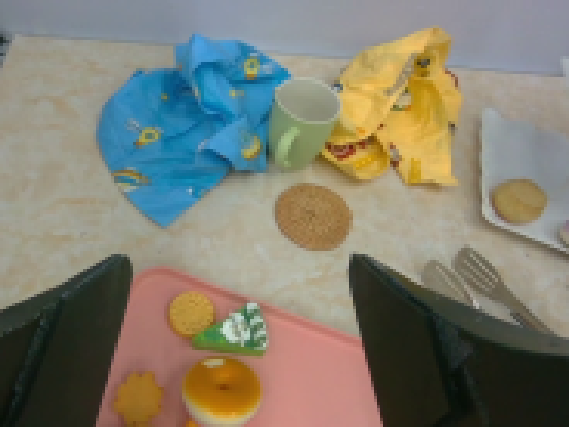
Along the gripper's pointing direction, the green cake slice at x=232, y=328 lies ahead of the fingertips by 0.069 m.
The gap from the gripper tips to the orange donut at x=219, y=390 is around 0.217 m.
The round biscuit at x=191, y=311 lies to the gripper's left.
